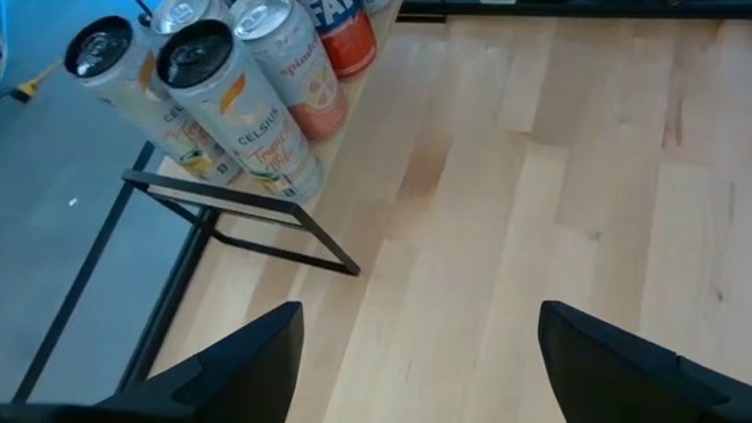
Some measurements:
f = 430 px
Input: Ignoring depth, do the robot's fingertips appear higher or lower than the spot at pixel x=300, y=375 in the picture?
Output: Higher.
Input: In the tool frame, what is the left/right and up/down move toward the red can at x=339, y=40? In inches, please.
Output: 1.8 in to the left, 3.7 in up.
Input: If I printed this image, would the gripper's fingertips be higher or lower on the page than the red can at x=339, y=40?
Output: Lower.
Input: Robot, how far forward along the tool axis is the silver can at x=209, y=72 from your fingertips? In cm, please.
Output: 18.1 cm.
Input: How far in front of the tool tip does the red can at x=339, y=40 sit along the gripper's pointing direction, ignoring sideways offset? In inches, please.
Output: 12.7 in.
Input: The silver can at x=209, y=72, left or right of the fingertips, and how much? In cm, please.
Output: 11.2 cm to the left.
